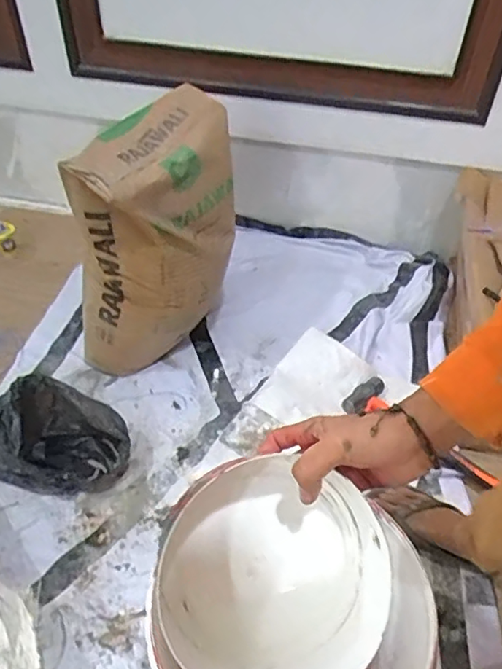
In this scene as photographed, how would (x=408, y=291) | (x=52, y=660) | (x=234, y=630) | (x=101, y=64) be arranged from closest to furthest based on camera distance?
1. (x=234, y=630)
2. (x=52, y=660)
3. (x=101, y=64)
4. (x=408, y=291)

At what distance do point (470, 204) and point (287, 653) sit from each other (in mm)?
1130

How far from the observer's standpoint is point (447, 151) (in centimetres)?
128.1

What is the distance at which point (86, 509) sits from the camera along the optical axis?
1017 mm

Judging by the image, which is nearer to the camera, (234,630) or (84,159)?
(234,630)

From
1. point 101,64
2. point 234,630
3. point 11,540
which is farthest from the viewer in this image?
point 101,64

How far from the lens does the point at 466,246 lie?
126.5 cm

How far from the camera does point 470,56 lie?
47.20 inches

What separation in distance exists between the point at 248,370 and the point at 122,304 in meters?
0.325

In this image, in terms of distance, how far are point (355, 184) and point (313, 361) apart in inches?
19.60

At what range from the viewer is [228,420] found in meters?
1.149

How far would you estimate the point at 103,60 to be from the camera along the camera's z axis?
1.240 meters

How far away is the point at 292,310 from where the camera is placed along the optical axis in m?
1.395

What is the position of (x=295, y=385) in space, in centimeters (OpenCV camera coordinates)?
(9.5, 10.9, 120.4)

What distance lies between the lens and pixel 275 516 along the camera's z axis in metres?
0.475

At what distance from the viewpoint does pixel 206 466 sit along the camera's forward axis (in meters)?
1.077

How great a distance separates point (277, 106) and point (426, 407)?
3.191ft

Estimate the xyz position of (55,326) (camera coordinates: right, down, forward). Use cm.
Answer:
(-44.7, -1.7, 130.2)

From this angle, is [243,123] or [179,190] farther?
[243,123]

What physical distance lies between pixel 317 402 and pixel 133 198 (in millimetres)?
563

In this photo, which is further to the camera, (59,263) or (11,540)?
(59,263)

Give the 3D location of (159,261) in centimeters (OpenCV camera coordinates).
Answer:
(-16.6, -13.2, 103.6)

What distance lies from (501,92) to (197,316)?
2.663ft
